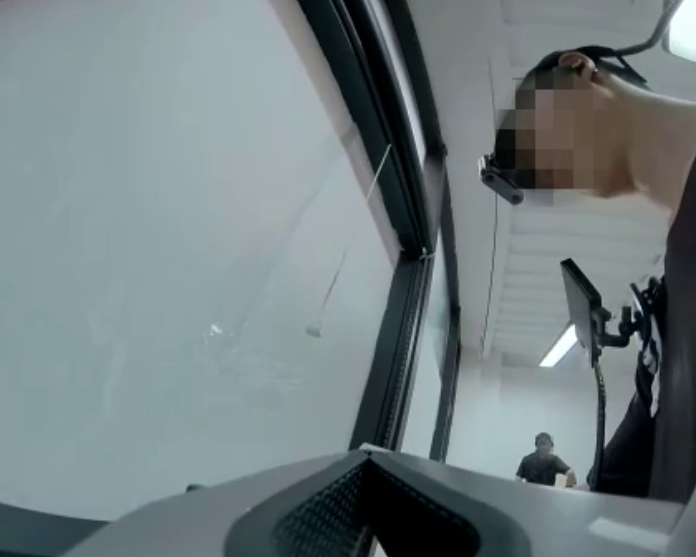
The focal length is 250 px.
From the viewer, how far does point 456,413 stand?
3065mm

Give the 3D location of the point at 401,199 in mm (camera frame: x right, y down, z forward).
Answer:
(136, -208, 648)

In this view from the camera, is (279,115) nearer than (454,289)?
Yes

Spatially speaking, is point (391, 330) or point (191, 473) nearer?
point (191, 473)

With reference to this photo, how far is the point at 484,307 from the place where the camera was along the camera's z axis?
2.579 meters

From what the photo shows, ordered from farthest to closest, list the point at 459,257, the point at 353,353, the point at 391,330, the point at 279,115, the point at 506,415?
1. the point at 506,415
2. the point at 459,257
3. the point at 391,330
4. the point at 353,353
5. the point at 279,115

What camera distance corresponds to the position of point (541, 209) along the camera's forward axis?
5.469ft

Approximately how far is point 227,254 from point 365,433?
48.1 centimetres

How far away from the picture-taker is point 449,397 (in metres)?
2.580

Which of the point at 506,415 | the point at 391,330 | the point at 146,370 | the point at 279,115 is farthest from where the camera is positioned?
the point at 506,415

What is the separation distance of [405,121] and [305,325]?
472 mm

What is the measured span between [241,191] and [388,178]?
414 millimetres

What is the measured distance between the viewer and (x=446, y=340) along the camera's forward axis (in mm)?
2683

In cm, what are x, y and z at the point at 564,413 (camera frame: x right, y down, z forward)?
(322.9, 184.9, 256.5)

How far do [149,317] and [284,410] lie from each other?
0.745 ft

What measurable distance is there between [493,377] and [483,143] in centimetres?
333.3

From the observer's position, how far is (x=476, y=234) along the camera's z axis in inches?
73.03

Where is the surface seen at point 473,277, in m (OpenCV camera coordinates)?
(1.201, -0.042, 2.270)

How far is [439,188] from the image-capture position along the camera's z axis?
3.764ft

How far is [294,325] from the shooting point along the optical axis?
36.9 centimetres

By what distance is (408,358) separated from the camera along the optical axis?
608mm

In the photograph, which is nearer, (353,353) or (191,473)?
(191,473)

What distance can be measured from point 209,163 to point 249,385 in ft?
0.857
